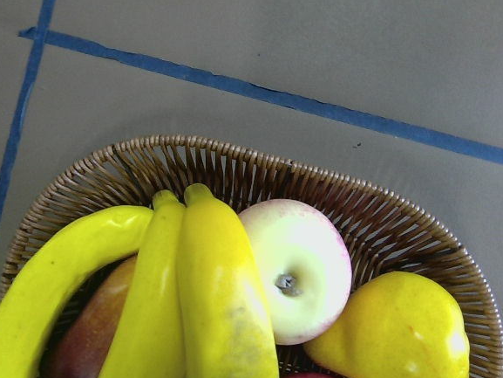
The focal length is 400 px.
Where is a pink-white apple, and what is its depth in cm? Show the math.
Position in the image: (303, 261)
Edge pixels: (283, 199), (322, 333)
Apparent size = sqrt((322 - 283)^2 + (333 - 199)^2) = 140 px
Actual size ≈ 7.4 cm
Depth = focal length * actual size / apparent size = 400 * 7.4 / 140 = 21.1 cm
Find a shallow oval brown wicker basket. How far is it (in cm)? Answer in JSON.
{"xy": [388, 233], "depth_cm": 25.1}
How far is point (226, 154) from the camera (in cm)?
24.0
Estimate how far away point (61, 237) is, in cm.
24.6
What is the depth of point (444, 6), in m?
0.263
